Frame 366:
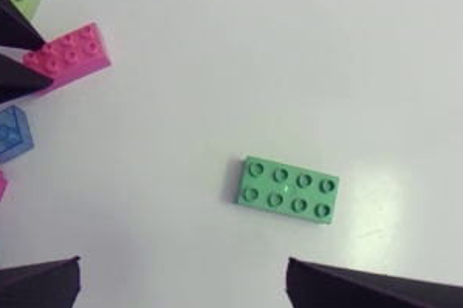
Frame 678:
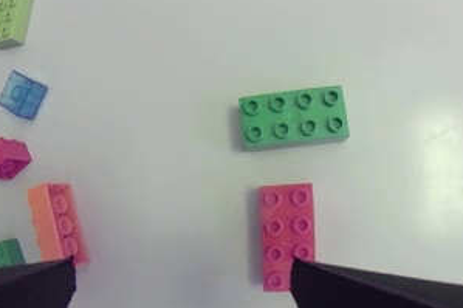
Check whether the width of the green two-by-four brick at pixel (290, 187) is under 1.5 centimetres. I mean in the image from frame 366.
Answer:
No
